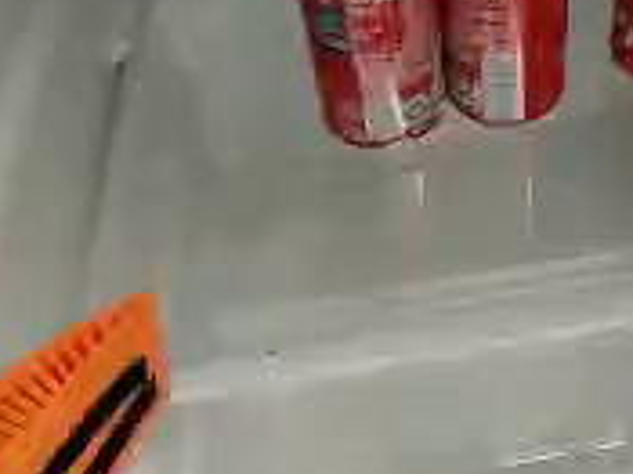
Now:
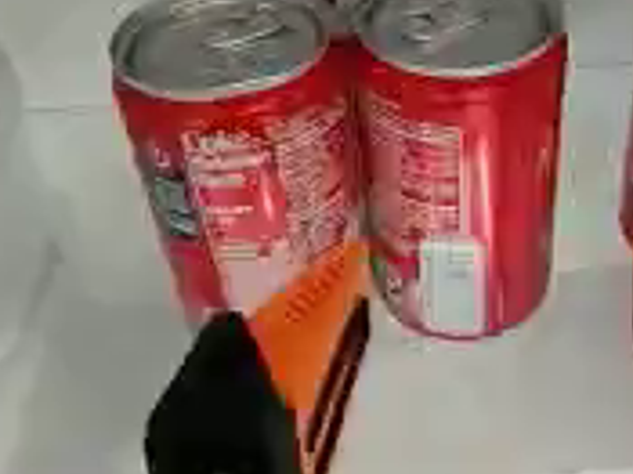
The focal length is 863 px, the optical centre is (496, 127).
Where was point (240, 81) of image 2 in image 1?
out of view
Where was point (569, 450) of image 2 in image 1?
[577, 239]
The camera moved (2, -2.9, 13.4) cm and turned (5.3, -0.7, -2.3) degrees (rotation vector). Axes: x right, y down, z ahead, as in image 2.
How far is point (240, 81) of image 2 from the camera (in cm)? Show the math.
In image 1: out of view, so can't triangulate
Estimated depth ≈ 20.0 cm
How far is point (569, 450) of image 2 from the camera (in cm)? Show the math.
In image 1: (577, 239)
Lens distortion: small
Without the rotation = (577, 239) rotated by (-5.3, 0.7, 2.3) degrees = (583, 325)
Parallax in y = 325 - 450 = -125 px
Pixels from centre = 325 - 127 = 198 px
Depth = (focal length · move down - pixels from centre · move ahead) / parallax = (863 · (-2.9) - 198 · 13.4) / (-125) = (-2502.7 - 2653.2) / (-125) = -5155.9 / (-125) = 41.2 cm
